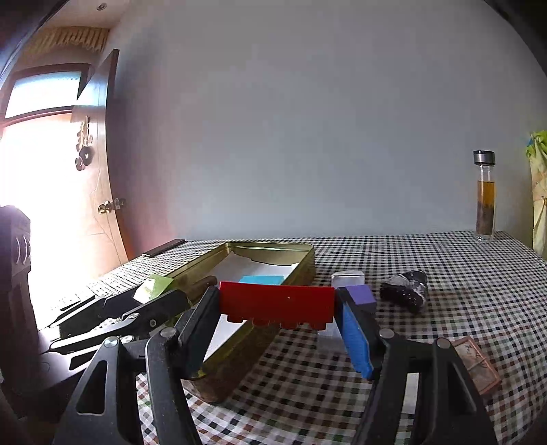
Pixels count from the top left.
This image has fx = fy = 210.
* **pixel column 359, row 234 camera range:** 52 centimeters.
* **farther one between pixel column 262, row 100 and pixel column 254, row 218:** Pixel column 254, row 218.
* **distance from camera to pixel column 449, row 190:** 38 centimeters.
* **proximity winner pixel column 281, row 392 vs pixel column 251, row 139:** Pixel column 281, row 392.
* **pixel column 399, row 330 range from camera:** 19 centimeters.
